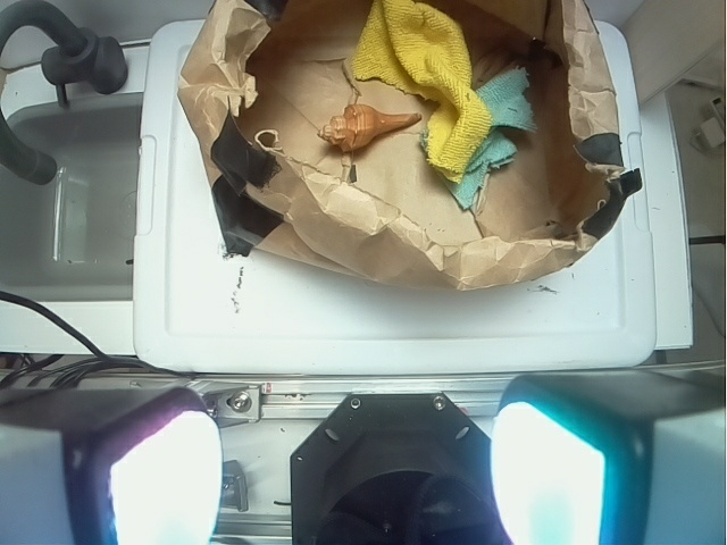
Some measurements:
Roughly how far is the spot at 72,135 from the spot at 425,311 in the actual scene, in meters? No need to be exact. I'd say 0.33 m.
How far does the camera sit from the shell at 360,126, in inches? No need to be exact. Close to 11 in.
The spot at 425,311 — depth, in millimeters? About 286 mm.
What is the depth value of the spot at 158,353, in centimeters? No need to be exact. Depth: 29 cm.
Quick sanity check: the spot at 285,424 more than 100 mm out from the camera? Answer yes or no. Yes.
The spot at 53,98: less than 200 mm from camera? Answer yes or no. No.
